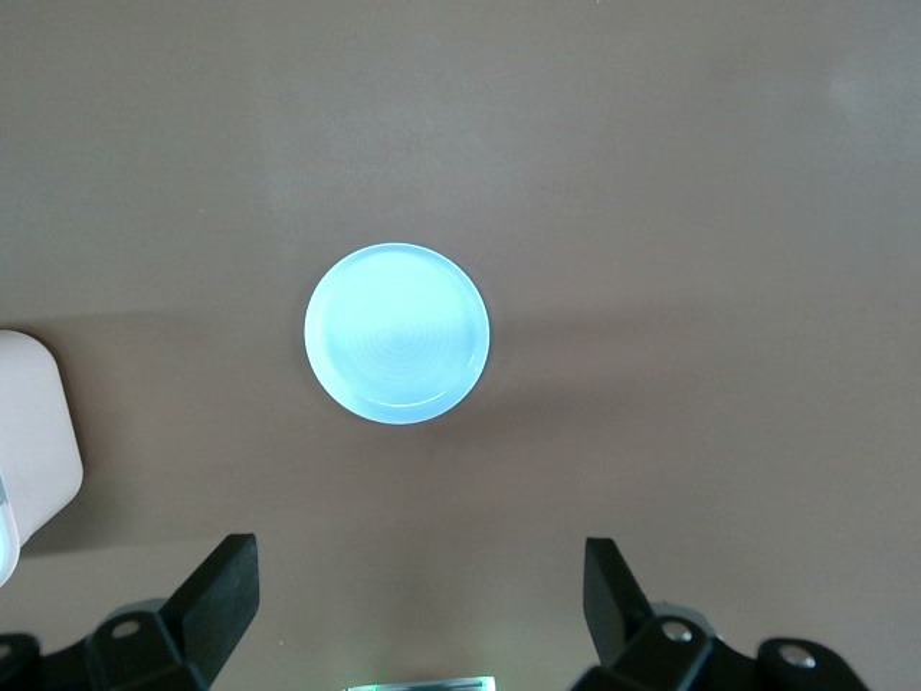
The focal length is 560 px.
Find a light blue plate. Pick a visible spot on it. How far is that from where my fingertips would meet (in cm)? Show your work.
Where the fingertips would meet: at (427, 550), depth ≈ 16.4 cm
Light blue plate: at (395, 323), depth ≈ 56.9 cm
Forward = object depth - fingertip depth = 56.9 - 16.4 = 40.5 cm
Right of the fingertips ≈ -6.0 cm
Down from the fingertips ≈ -8.5 cm
Distance = √(forward² + right² + down²) = √(40.5² + (-6.0)² + (-8.5)²) = 41.8 cm
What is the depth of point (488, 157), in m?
0.540
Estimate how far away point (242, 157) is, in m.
0.536
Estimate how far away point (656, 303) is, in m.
0.573
